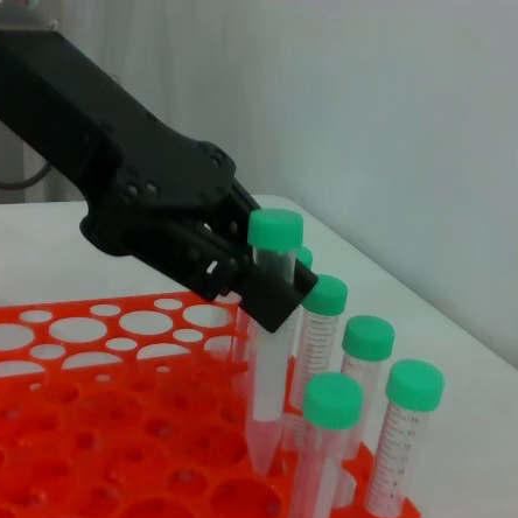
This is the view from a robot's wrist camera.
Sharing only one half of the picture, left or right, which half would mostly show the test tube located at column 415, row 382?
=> right
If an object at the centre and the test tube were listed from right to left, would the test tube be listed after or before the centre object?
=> before
